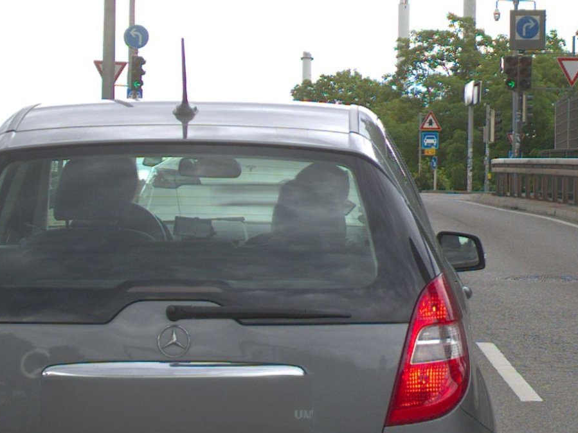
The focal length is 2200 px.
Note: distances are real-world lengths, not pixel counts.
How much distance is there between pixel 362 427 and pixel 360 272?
0.52 m

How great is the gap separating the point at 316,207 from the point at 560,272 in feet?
52.7

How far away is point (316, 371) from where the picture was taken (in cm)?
576

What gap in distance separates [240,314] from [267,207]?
11.5 inches

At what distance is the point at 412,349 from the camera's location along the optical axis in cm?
578

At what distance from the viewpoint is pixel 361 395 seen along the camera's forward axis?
5.71m

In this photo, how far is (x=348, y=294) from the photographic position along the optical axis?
230 inches

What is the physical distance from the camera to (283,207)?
19.3 ft

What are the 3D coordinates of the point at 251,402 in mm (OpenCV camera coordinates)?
(-98, 479, 5730)

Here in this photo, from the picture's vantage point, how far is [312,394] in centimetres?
568

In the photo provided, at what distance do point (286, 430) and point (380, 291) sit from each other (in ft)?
1.44

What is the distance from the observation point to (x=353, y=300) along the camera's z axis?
593cm

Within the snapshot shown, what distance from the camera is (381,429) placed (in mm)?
5768

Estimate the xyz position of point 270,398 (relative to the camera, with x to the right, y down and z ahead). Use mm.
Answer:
(-47, 466, 5699)

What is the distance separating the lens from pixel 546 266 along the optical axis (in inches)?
893

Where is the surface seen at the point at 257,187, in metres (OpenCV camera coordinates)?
(-0.08, -0.08, 5.86)

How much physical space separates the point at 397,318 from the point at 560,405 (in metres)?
6.30

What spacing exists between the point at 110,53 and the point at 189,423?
161 ft
